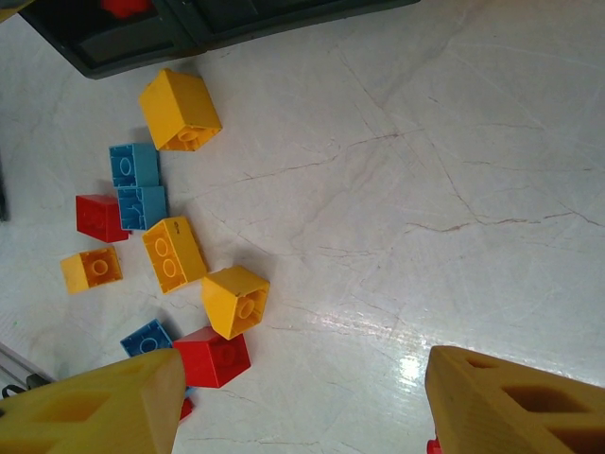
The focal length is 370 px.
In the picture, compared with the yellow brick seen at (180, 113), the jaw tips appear lower.
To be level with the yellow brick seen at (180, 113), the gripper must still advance 0.16 metres.
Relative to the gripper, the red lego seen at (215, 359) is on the left.
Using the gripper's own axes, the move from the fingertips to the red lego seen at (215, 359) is 0.06 metres left, 0.11 metres down and 0.11 metres forward.
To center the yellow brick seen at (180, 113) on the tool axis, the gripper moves 0.07 metres left and 0.04 metres up.
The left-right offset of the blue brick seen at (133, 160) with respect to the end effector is 0.12 metres left.
